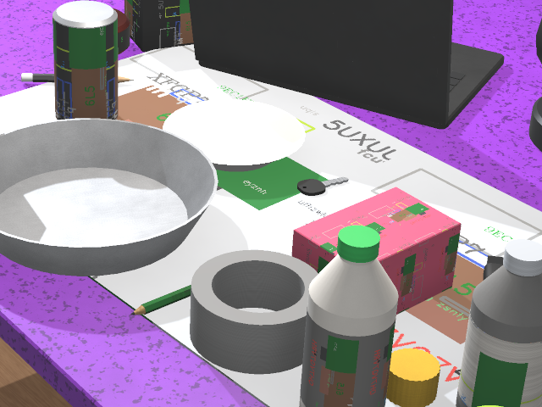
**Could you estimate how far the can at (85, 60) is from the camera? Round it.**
~5 feet

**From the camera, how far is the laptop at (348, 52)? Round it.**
~5 feet

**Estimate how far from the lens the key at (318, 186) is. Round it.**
~4 feet

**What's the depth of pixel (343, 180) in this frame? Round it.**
~4 feet

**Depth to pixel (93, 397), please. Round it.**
~3 feet

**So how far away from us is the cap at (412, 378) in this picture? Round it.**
~3 feet

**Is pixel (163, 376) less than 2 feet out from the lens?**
No

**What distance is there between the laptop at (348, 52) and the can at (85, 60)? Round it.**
~1 foot

